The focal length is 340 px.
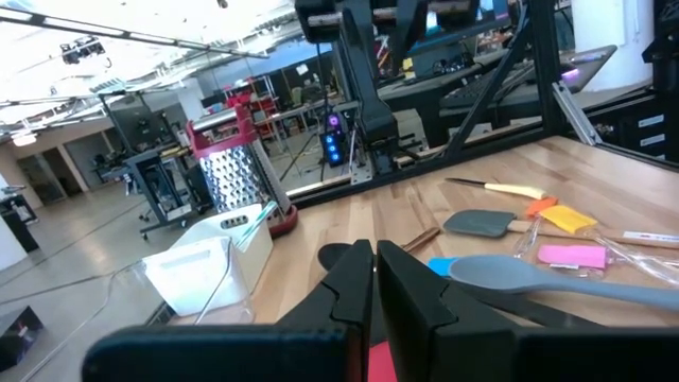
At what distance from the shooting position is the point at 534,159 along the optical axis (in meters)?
0.628

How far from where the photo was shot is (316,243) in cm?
59.9

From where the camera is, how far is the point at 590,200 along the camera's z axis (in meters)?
0.466

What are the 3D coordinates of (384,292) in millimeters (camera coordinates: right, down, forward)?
(11, 27, 93)

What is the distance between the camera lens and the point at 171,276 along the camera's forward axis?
1.572ft

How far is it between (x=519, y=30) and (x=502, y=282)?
55.4cm

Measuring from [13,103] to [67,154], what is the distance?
72.9 cm

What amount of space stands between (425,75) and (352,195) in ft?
2.217

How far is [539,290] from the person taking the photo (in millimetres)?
317

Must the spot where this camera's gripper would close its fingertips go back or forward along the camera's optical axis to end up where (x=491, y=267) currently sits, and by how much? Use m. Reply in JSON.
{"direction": "forward", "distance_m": 0.243}

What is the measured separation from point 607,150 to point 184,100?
15.120 ft

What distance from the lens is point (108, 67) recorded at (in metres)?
4.045

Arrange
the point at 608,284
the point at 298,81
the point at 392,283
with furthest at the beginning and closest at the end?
the point at 298,81, the point at 608,284, the point at 392,283

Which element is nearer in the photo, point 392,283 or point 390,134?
point 392,283

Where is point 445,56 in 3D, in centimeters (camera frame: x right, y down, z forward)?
(35.3, -47.1, 117.7)

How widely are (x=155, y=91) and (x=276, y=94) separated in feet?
4.838

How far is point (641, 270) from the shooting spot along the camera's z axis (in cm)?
32.2

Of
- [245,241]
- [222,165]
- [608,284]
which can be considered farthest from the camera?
[222,165]

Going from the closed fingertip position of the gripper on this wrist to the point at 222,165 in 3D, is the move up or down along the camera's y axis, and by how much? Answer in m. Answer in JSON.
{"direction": "up", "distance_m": 0.075}

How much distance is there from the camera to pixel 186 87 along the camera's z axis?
14.118ft

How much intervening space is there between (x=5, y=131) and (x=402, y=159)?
17.115 ft

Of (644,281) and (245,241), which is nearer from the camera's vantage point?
(644,281)

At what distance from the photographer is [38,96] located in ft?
12.993

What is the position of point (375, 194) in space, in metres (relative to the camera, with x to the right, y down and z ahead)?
(0.067, 0.002, 0.712)

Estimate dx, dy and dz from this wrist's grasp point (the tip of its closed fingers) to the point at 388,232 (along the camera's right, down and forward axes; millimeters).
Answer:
(64, 44, 441)

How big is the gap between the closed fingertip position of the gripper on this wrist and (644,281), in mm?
336

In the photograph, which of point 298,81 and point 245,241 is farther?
point 298,81
